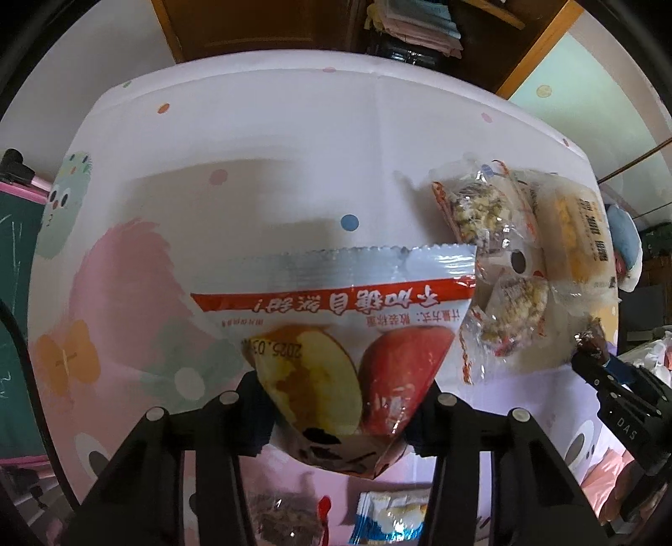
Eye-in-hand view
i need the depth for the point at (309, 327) Its depth is about 2.7 in.
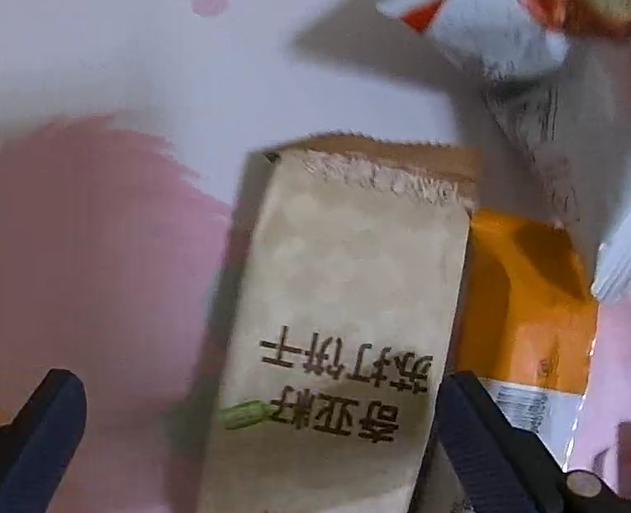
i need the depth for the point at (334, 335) Its depth is about 5.1 in.
